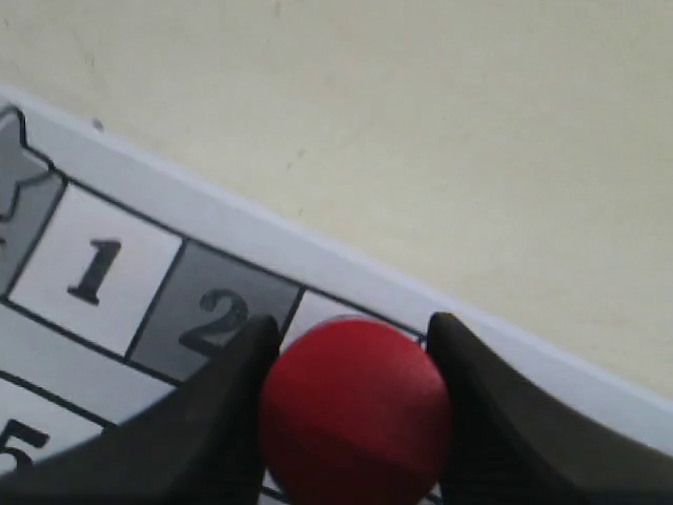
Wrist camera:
point (504, 310) ↔ point (633, 116) distance (centimetres): 9.0
estimated depth of point (572, 270) (centimetres): 19.2
point (171, 240) depth (centimetres): 18.9
depth at point (633, 116) (centimetres): 19.9
distance camera to point (208, 205) (centimetres): 19.0
nearer the camera, point (504, 310) or point (367, 397): point (367, 397)
distance from point (367, 397) to point (195, 392) (centimetres): 3.0
line length point (572, 270) to point (208, 205) (centimetres): 13.6
